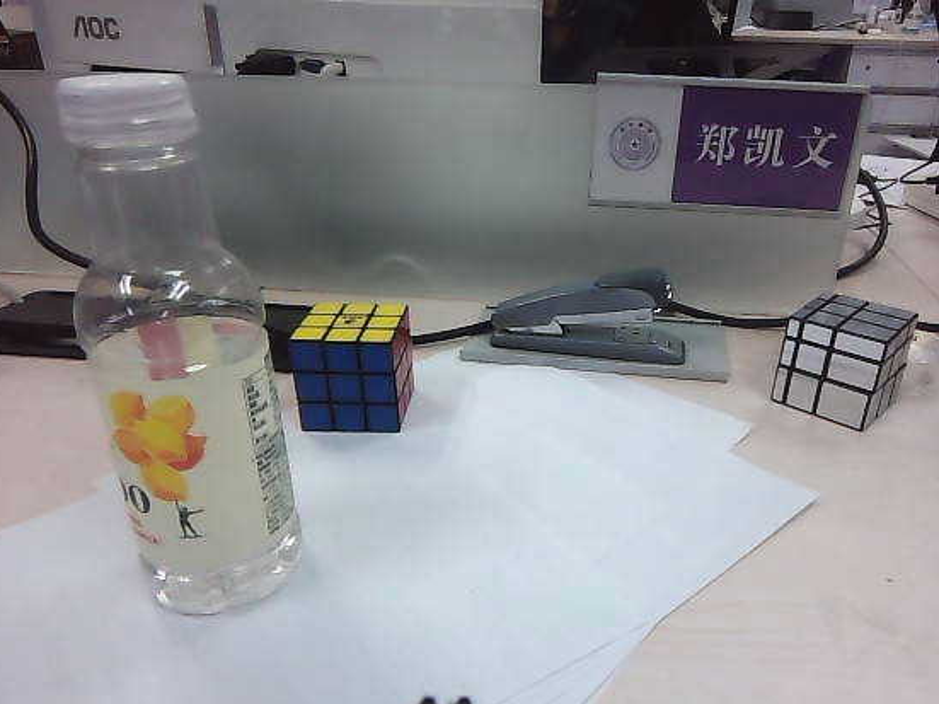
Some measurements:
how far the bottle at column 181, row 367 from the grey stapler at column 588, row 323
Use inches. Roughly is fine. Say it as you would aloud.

Twelve inches.

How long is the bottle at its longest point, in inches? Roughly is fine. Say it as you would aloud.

Eight inches.

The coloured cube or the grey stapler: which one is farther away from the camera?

The grey stapler.

